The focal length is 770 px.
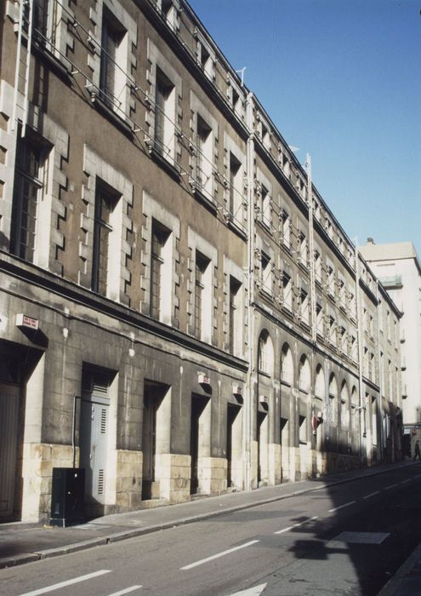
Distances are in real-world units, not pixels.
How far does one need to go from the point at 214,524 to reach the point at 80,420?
13.2ft

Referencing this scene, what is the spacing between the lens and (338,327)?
50094mm

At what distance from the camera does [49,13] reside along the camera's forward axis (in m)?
18.3

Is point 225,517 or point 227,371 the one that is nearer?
point 225,517

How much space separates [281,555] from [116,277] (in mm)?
9923

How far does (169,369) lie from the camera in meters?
22.9

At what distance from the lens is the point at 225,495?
2644cm

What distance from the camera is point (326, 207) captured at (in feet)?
160

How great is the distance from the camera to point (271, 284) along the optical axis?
35219 millimetres

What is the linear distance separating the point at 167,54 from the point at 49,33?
7103mm

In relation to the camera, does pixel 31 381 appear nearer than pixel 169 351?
Yes

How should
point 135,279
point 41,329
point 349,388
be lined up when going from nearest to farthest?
point 41,329 < point 135,279 < point 349,388

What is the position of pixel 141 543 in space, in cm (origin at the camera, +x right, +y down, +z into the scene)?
(-128, 457, 1430)

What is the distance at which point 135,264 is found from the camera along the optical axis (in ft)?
70.1

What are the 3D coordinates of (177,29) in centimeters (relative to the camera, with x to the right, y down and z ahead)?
(-109, -883, 2528)

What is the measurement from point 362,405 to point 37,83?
4034 cm

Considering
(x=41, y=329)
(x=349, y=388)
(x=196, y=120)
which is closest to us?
(x=41, y=329)

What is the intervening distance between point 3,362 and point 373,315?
2001 inches

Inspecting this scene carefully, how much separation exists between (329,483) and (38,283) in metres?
20.9

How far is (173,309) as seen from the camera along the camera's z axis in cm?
2370

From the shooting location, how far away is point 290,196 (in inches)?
1570

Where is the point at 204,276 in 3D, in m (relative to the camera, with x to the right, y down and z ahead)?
(-0.21, -0.77, 27.20)
